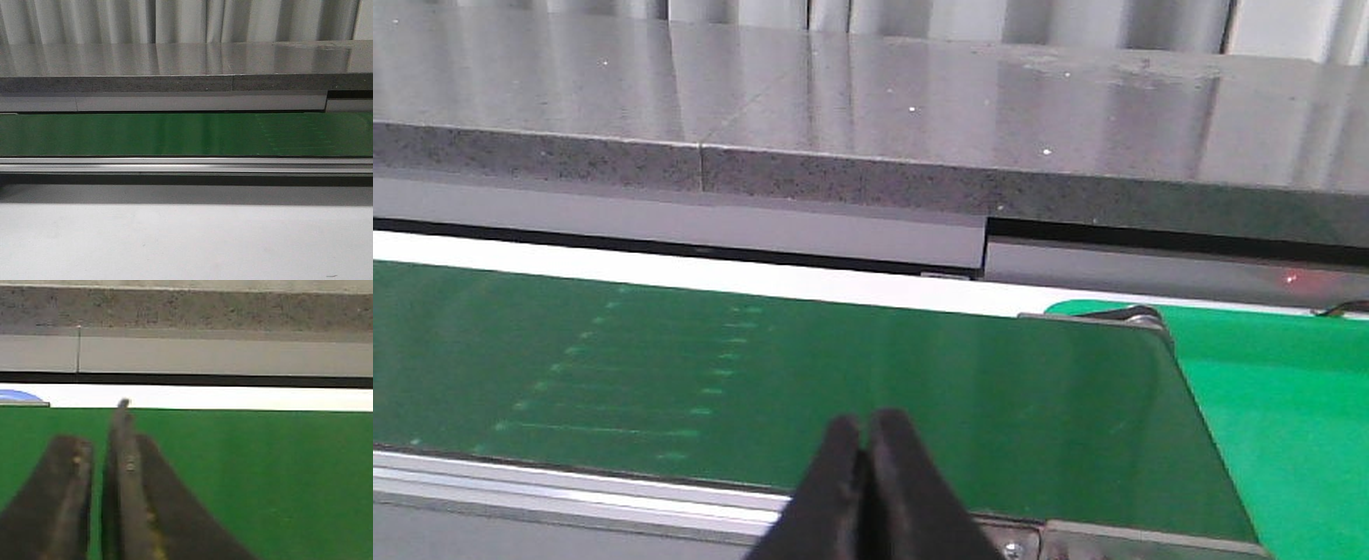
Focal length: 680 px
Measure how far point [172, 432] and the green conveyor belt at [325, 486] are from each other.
about 3.6 inches
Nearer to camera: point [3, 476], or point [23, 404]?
point [3, 476]
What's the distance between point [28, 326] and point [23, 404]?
about 7.1 inches
